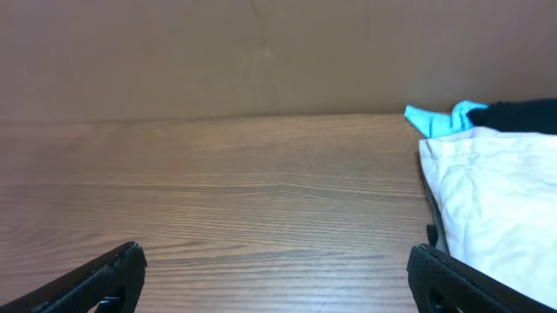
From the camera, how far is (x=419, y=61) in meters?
0.432

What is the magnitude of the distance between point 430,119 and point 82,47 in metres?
0.597

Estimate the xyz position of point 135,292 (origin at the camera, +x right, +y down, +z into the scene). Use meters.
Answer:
(-0.045, 0.044, 0.090)

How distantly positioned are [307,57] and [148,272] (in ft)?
1.333

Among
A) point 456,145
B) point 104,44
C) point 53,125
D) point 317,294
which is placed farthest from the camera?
point 53,125

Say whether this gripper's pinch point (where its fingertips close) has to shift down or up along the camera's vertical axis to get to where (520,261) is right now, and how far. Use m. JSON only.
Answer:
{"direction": "down", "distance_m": 0.069}

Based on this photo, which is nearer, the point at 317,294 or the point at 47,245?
the point at 317,294

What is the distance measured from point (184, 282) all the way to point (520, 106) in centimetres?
56.1

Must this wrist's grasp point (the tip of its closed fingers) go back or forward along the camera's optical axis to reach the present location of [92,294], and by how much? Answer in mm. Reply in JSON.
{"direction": "back", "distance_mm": 25}

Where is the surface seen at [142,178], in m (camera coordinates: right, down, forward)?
(-0.248, 0.043, 0.521)

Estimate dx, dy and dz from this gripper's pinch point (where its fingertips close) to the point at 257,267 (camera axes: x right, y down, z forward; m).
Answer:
(-0.026, 0.121, 0.296)

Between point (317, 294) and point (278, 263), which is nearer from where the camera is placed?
point (317, 294)

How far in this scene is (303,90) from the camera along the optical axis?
503mm

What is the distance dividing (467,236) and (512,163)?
0.385ft

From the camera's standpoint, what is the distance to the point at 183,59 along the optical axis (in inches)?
18.48

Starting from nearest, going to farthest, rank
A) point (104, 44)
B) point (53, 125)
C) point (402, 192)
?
point (402, 192)
point (104, 44)
point (53, 125)

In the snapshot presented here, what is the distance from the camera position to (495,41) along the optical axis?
0.394m

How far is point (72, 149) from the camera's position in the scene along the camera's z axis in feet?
1.989

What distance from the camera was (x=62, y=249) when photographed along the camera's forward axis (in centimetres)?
46.3

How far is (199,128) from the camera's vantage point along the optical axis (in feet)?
1.879

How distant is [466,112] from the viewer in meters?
0.453

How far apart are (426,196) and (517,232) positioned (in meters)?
0.123

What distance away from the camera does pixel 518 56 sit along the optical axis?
1.345 ft

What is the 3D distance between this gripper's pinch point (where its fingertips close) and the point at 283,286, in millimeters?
308

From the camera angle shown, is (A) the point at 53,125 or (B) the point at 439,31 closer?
(B) the point at 439,31

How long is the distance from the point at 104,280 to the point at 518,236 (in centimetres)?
36.8

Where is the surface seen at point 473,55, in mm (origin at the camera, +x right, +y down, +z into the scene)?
(293, -148, 414)
